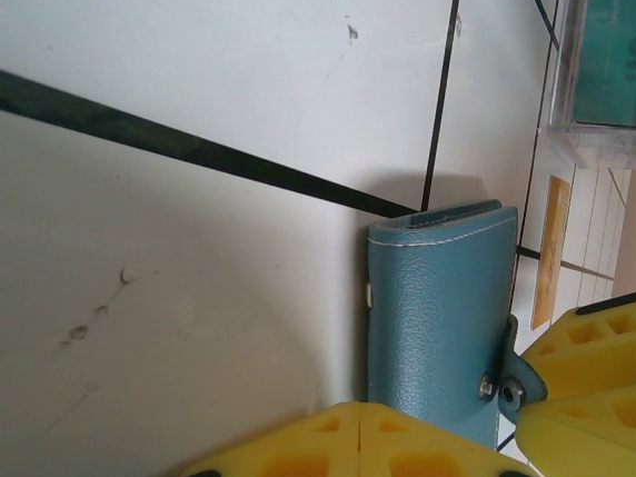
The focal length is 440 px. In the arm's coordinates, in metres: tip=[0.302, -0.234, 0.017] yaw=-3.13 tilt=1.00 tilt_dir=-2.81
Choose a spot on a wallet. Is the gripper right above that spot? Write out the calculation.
Wallet: at (440, 266)
Where the gripper would land: (329, 412)
Offset right in the picture ≈ 0.020 m
Offset up in the picture ≈ 0.032 m
Picture right, in the arm's axes = (cos(yaw), sin(yaw)) = (cos(-3.13), sin(-3.13)) = (-1.000, -0.012)
Picture up, in the arm's axes = (-sin(yaw), cos(yaw)) = (0.012, -1.000)
Move = offset right × picture right + offset up × picture up = 0.020 × (-1.000, -0.012) + 0.032 × (0.012, -1.000) = (-0.020, -0.032) m
New position = tip + move = (0.302, -0.234) + (-0.020, -0.032) = (0.282, -0.266) m
Distance to move = √((-0.020)² + (-0.032)²) = 0.038 m
Lined up (within 0.02 m)? 0.038 ≥ 0.02, so no
